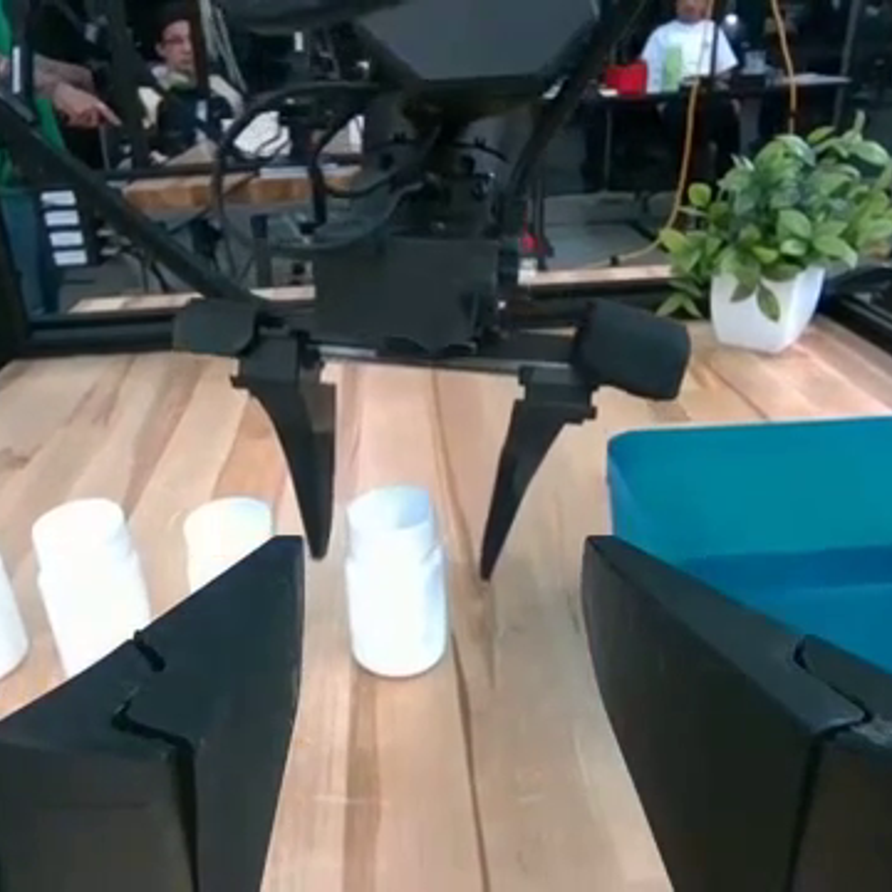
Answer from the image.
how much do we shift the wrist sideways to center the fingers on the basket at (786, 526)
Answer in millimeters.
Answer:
Right: 186mm
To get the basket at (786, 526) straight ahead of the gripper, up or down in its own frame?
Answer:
Down
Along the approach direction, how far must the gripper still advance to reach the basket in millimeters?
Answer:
259mm
